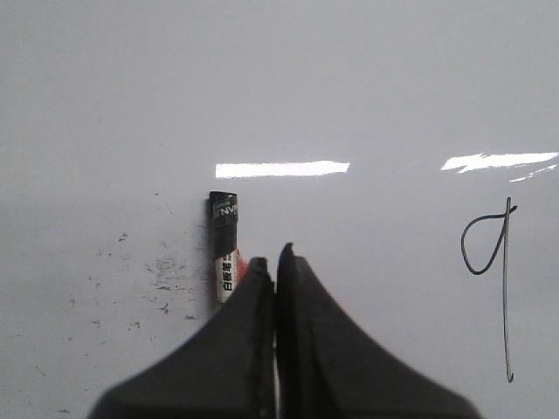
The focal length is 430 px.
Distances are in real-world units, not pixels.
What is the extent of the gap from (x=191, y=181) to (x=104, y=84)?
0.096 m

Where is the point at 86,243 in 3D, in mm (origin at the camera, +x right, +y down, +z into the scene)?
(-145, 40, 324)

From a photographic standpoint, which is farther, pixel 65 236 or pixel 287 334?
pixel 65 236

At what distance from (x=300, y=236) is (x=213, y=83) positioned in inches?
5.65

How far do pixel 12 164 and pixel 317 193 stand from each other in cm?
23.1

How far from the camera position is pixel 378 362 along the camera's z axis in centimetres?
6.9

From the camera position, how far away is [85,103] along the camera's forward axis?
321mm

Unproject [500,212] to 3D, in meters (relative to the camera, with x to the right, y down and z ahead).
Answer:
(0.204, 0.021, 0.399)

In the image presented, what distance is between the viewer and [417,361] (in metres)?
0.386

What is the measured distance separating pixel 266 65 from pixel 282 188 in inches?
4.04

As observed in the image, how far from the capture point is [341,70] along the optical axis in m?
0.366

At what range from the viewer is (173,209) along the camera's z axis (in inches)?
13.28

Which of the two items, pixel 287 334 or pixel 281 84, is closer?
pixel 287 334

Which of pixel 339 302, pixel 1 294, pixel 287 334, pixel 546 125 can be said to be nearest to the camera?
pixel 287 334

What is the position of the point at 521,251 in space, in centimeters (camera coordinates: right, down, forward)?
(22.4, 5.7, 40.2)

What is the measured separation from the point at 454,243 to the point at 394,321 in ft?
0.295

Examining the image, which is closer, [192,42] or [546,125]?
[192,42]

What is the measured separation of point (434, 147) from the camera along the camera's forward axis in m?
0.387

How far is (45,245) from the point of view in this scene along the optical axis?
31.7 centimetres

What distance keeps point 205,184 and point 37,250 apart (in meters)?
0.131

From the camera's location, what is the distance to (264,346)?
3.16 inches

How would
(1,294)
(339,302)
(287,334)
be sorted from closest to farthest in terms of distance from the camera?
(287,334) → (1,294) → (339,302)

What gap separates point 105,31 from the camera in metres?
0.322
